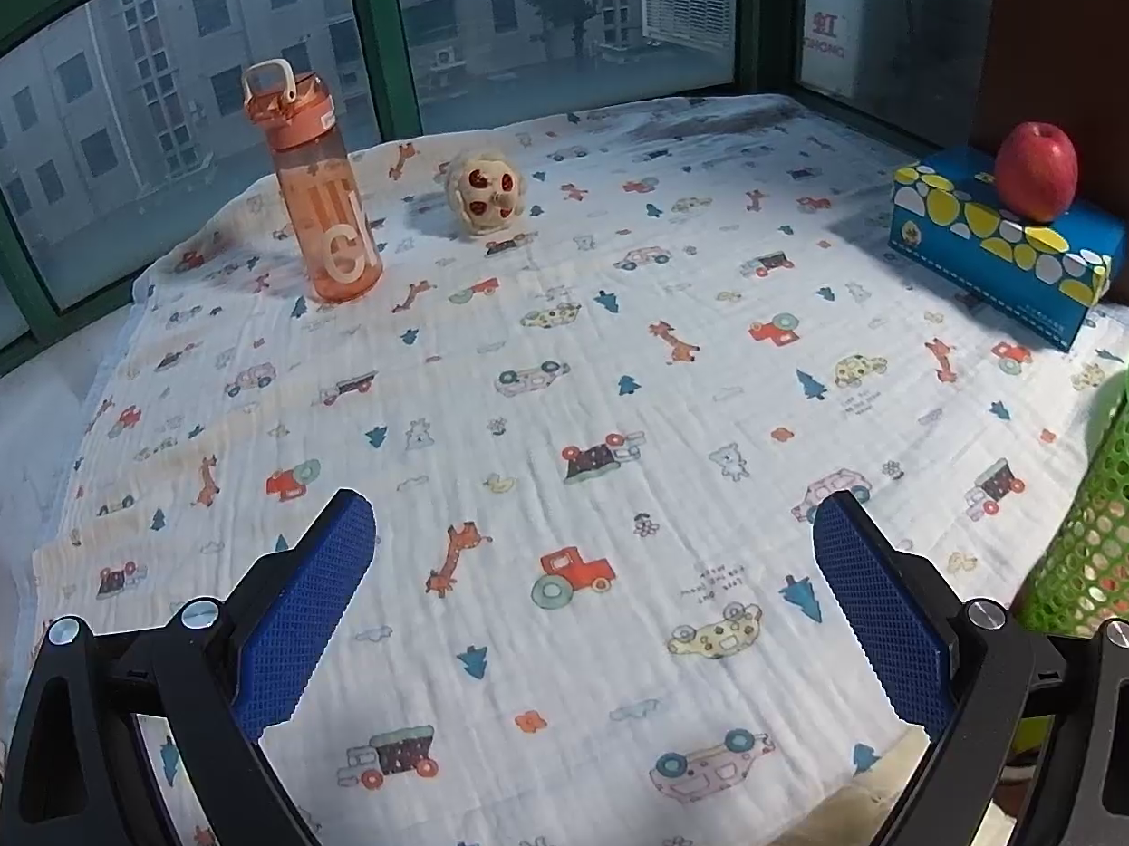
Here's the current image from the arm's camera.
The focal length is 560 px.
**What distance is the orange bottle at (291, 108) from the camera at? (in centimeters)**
37.5 cm, roughly.

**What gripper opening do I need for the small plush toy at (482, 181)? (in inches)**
Maybe 3.0 in.

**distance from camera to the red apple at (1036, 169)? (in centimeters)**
Roughly 33.4 cm.

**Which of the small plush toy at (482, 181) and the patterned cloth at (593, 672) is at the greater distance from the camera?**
Farther: the small plush toy

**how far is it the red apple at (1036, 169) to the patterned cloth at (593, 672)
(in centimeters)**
The distance is about 47.8 cm.

